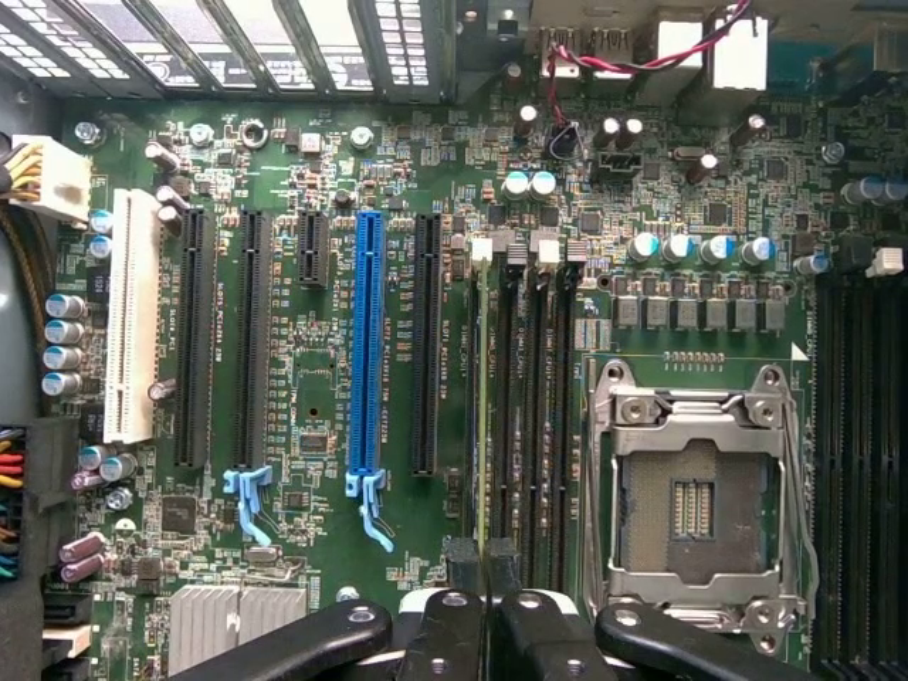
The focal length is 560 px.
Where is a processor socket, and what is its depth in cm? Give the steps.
Location: (697, 491)
Endpoints: (604, 501), (784, 491)
Span in the image = √((784 - 604)² + (501 - 491)²) = 180 px
Actual span ≈ 6.4 cm
Distance from the camera = focal length × actual span / span in the image = 560 × 6.4 / 180 = 19.9 cm
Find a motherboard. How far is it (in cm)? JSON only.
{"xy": [468, 172], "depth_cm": 20.2}
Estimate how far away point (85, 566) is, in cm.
19.1
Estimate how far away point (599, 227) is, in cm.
20.1
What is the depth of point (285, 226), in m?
0.201
